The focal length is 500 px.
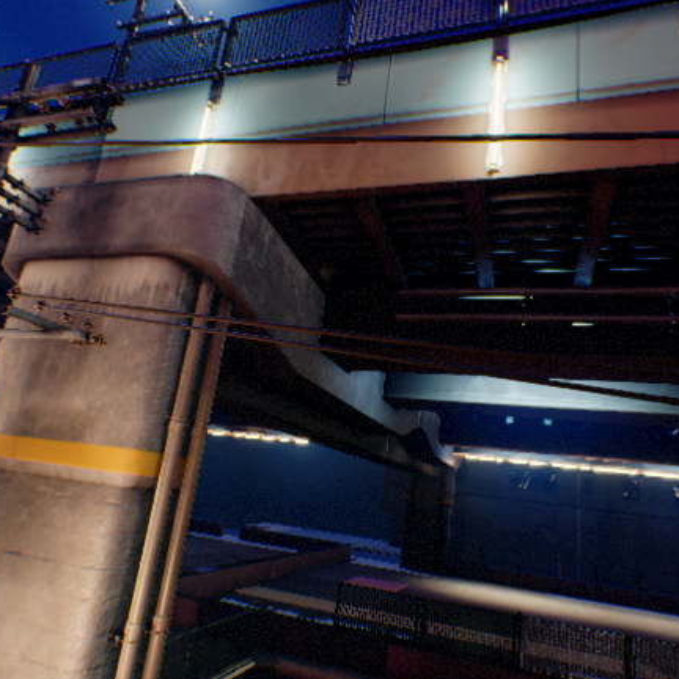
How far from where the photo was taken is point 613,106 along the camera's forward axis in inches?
265

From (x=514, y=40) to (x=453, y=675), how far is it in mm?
14021

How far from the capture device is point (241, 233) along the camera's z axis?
8.06m

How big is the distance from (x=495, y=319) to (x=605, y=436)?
17467mm

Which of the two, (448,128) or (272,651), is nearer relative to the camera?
(448,128)

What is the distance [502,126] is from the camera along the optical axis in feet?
23.4

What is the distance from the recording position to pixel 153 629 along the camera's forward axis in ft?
22.9

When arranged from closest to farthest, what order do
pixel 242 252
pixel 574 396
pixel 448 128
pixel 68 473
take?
pixel 68 473 → pixel 448 128 → pixel 242 252 → pixel 574 396

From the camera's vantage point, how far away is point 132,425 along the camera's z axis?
694 cm

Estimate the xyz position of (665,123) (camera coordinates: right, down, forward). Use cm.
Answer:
(424, -280, 642)

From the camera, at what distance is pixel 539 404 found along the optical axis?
14.2 meters

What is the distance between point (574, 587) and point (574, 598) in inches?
36.0

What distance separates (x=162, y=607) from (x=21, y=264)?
6.04 m

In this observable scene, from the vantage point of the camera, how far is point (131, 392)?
7.06 m

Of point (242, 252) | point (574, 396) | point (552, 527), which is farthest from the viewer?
point (552, 527)

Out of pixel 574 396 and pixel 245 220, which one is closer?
pixel 245 220

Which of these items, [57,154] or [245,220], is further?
[57,154]

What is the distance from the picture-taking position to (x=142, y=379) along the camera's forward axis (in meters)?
7.11

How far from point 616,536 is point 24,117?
47906 millimetres

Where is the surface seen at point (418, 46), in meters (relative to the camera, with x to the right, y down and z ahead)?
(0.70, -2.53, 4.38)

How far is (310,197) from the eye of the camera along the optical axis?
8.12 meters

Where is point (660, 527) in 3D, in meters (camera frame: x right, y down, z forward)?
(25.49, 14.87, 38.51)

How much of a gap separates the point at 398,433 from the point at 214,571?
32.1ft
